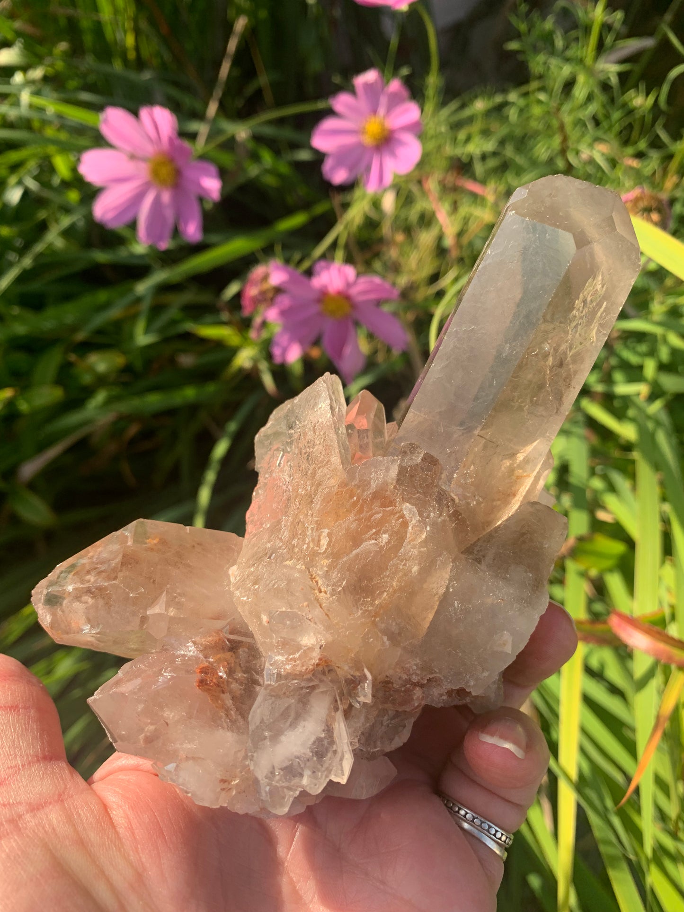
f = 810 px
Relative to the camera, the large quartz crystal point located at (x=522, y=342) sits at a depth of 7 inches.
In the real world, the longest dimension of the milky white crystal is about 6 inches.
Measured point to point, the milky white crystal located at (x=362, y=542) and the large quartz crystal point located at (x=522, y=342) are 2 inches apart.
